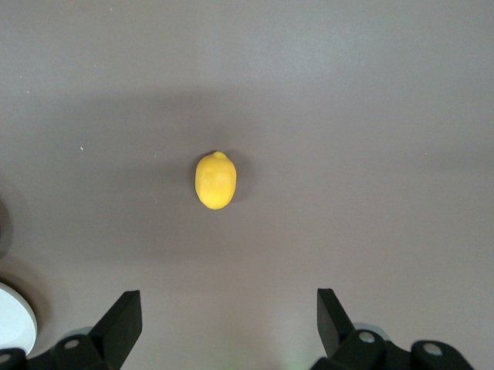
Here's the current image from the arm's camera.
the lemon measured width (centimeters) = 6
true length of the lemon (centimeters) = 9
